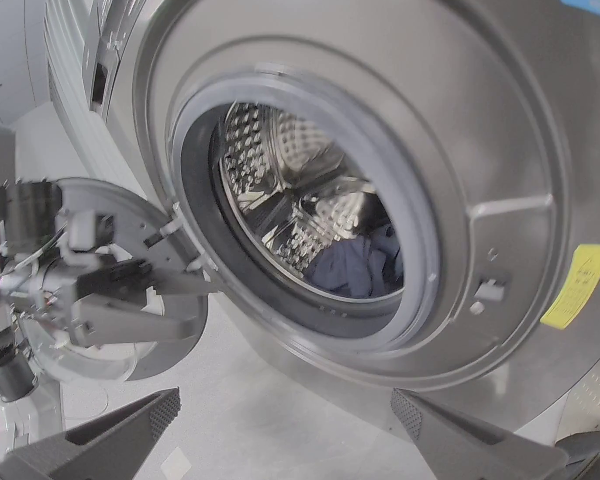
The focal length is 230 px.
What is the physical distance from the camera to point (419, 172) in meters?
0.110

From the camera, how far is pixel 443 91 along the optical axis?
0.267 feet

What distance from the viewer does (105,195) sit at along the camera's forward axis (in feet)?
0.883

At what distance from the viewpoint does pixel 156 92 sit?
19.1 cm

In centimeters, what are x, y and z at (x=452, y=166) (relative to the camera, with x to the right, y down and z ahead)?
(7.4, -3.8, 9.9)

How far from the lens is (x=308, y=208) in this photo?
615 mm

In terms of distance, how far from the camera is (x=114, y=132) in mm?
292

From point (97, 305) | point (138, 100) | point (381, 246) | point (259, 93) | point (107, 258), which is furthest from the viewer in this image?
point (381, 246)

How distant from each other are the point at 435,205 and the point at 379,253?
283 mm

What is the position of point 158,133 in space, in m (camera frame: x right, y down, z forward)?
(-0.168, -0.136, 0.239)

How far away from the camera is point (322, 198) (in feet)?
1.859

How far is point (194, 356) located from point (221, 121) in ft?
2.665

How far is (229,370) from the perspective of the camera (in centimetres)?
64.2

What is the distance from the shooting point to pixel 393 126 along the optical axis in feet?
0.345

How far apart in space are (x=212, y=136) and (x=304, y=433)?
2.031ft

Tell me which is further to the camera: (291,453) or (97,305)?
(291,453)

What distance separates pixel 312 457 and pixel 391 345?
0.417 meters

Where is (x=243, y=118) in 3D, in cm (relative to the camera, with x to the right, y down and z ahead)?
(-11.7, -26.7, 46.2)

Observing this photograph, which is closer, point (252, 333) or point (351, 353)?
point (351, 353)

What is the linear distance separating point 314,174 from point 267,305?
324 mm

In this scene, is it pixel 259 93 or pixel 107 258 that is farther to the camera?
pixel 107 258

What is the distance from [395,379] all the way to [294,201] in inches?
19.03

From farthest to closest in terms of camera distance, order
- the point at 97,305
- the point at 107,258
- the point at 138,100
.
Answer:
the point at 138,100 → the point at 107,258 → the point at 97,305
